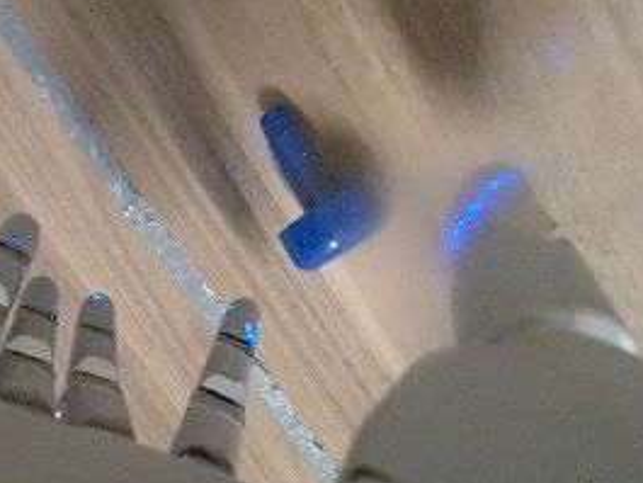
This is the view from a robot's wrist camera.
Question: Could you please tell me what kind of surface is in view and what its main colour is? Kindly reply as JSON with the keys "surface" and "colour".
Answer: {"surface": "wood-grain surface", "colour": "light brown"}

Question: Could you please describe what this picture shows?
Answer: The picture shows a robotic hand with grey fingers reaching towards a blue peg-like object on a wood-grain surface with a silvery strip running across it.

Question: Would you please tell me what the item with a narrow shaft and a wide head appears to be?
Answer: It appears to be a blue plastic peg or bolt-like piece.

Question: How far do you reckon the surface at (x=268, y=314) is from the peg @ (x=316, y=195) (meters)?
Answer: 0.087 metres.

